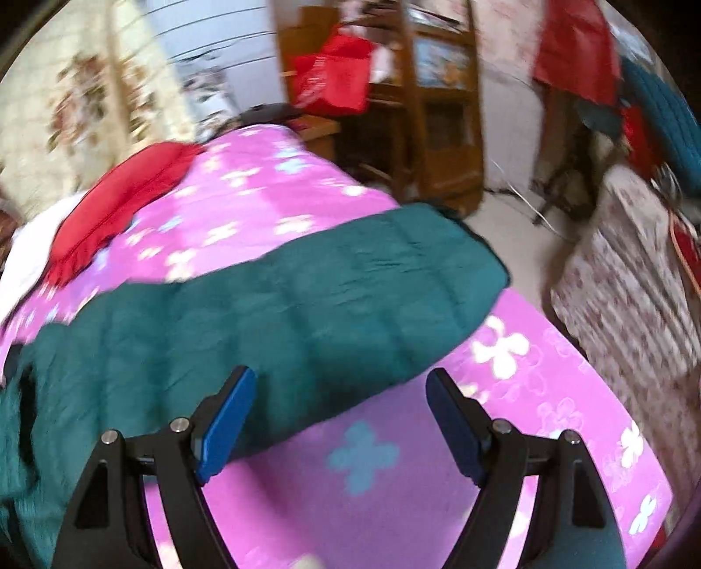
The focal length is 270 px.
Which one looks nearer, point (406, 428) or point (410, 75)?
point (406, 428)

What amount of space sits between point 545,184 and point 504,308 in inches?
57.78

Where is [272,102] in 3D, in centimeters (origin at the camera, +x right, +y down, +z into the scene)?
(-25.2, -75.5, 80.4)

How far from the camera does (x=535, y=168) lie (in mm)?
928

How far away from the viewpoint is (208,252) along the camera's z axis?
0.817ft

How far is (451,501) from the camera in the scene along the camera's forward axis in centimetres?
10.2

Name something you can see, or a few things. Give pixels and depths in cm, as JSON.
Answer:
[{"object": "green sleeve", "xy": [307, 307], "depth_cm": 16.7}, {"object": "bedspread", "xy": [526, 394], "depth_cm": 13.2}, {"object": "wooden shelf", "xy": [443, 110], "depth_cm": 67.1}]

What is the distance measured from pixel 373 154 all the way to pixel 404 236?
90.6 centimetres

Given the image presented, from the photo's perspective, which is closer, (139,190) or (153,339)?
(153,339)

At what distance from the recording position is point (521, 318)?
0.17 metres

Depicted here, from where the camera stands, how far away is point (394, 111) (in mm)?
630

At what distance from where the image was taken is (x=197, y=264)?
239 millimetres

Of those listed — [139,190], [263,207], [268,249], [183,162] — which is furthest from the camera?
[183,162]

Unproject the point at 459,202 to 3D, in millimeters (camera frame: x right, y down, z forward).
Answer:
(454, -362, 891)

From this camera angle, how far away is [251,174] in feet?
1.12

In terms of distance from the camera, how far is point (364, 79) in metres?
0.60

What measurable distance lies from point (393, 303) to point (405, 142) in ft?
2.46

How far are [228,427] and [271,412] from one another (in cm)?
5.2
